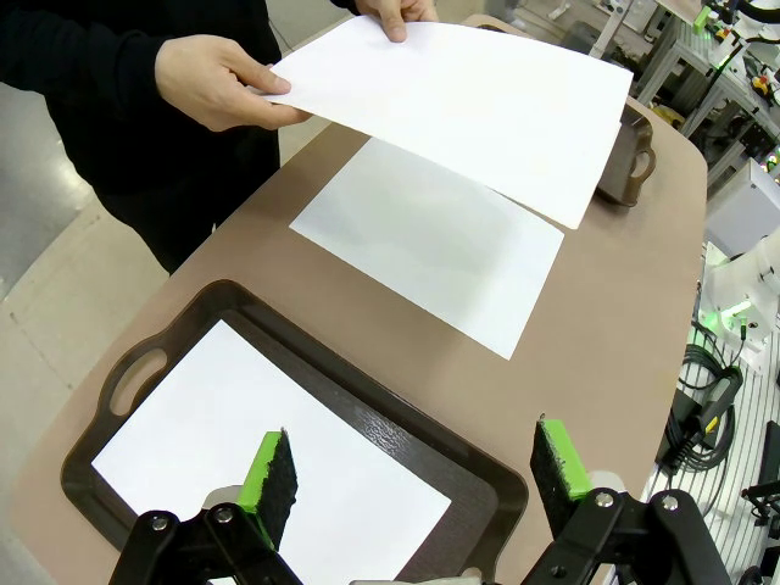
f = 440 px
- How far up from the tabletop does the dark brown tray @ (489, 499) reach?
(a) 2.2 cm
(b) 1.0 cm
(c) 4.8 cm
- (a) 2.2 cm
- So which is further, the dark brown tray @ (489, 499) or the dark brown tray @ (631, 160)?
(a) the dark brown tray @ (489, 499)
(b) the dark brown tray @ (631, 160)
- (b) the dark brown tray @ (631, 160)
